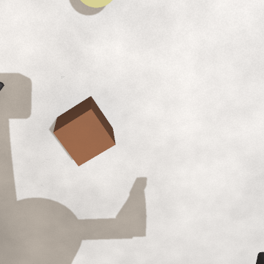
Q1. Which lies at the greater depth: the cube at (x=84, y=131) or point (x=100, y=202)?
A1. point (x=100, y=202)

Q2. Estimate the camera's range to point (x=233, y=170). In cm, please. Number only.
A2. 29.0

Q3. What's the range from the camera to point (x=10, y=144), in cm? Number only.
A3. 26.0

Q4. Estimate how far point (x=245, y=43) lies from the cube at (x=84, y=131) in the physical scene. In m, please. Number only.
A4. 0.127

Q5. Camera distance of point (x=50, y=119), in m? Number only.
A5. 0.256

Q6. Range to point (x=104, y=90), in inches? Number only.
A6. 10.0

